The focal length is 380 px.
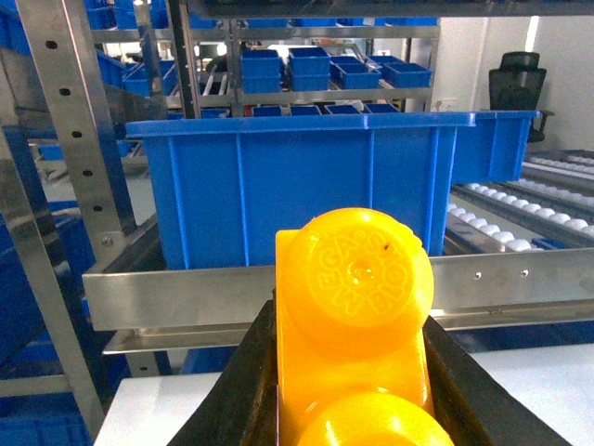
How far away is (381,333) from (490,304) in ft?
1.477

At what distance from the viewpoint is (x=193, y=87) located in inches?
39.85

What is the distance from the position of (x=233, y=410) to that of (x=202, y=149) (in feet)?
1.113

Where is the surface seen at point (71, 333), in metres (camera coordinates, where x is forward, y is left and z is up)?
(0.537, 0.335, -0.147)

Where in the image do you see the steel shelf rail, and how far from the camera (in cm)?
[223,295], 42.2 cm

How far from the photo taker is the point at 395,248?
69 millimetres

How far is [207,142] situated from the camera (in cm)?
36.8

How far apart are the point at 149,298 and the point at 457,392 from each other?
1.323 ft

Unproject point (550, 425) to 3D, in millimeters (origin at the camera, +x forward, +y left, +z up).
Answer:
(434, -286, -227)

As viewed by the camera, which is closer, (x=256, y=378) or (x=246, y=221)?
(x=256, y=378)

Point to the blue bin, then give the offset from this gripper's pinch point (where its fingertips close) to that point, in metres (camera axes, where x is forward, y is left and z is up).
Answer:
(306, 177), offset (0.291, 0.007, 0.078)

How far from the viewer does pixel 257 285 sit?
0.421 m

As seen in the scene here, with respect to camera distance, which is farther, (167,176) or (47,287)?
(47,287)

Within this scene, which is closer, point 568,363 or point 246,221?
point 246,221

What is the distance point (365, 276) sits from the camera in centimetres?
6.8

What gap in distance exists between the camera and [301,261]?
0.070 meters

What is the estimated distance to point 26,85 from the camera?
1.472ft

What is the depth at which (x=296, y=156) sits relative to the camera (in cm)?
38.3

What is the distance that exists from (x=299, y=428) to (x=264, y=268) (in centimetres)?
35.2

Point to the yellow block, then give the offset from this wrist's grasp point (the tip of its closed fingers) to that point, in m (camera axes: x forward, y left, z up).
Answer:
[357, 325], offset (-0.034, -0.001, 0.006)
